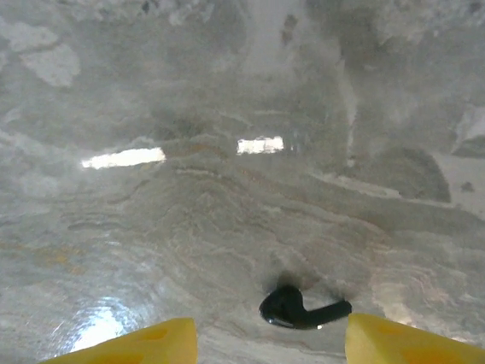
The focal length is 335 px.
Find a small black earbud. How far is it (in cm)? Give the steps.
Position in the image: (300, 309)
Endpoints: (264, 299), (336, 320)
Apparent size = sqrt((336 - 264)^2 + (320 - 299)^2) = 75 px
Physical size: about 2.7 cm
Distance from the camera = focal length * physical size / apparent size = 335 * 2.7 / 75 = 12.1 cm
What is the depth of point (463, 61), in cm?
6.6
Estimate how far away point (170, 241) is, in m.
0.105
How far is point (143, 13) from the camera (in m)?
0.062
